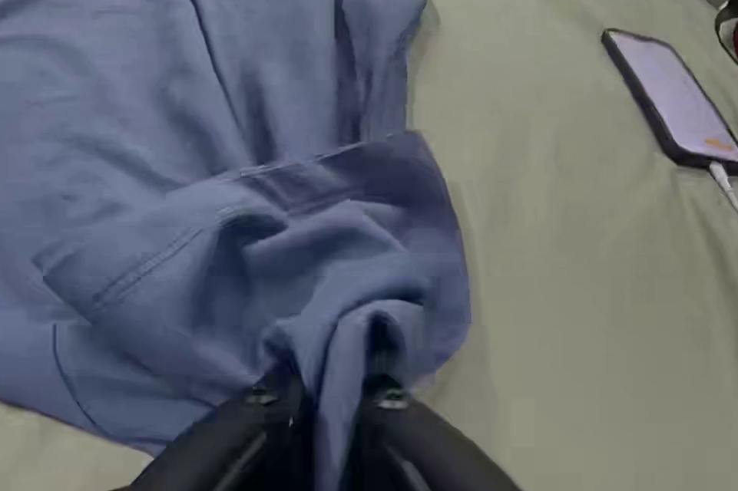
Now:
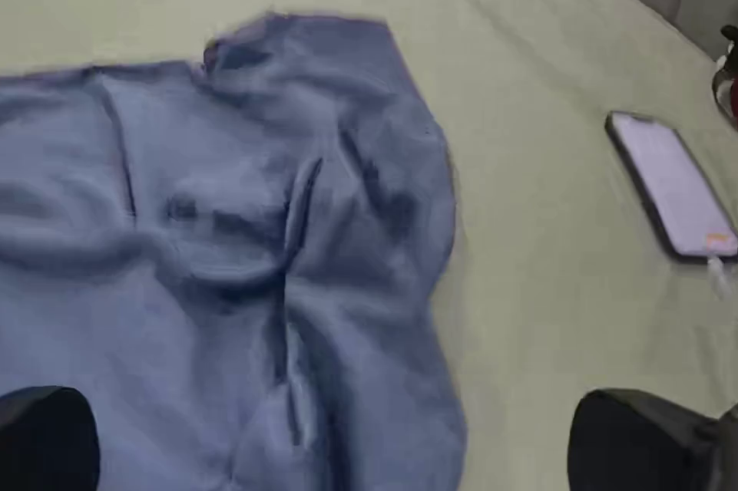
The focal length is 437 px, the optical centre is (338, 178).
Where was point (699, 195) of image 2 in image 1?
[700, 108]
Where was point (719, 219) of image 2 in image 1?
[721, 130]
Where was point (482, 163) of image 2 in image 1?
[476, 55]
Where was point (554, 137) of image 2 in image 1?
[550, 43]
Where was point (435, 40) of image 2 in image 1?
out of view
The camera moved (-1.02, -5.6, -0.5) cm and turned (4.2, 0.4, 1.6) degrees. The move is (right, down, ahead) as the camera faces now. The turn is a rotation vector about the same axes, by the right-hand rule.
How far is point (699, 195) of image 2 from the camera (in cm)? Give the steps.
Match in image 1: (700, 108)
Lens distortion: too large to triangulate
Depth by eye ≈ 27.0 cm
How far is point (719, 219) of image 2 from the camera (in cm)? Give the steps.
Match in image 1: (721, 130)
Lens distortion: too large to triangulate
Depth by eye ≈ 25.2 cm
